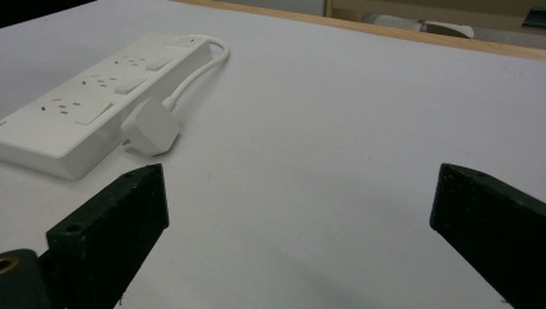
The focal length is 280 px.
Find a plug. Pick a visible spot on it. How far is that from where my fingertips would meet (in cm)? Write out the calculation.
Where the fingertips would meet: pixel (294, 170), depth ≈ 11.2 cm
Plug: pixel (151, 125), depth ≈ 20.5 cm
Ahead = object depth - fingertip depth = 20.5 - 11.2 = 9.3 cm
Right of the fingertips ≈ -9.8 cm
Down from the fingertips ≈ -2.8 cm
Distance = √(ahead² + right² + down²) = √(9.3² + (-9.8)² + (-2.8)²) = 13.8 cm
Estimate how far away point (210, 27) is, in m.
0.42
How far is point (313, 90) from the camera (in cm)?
27.6
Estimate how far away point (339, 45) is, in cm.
35.3
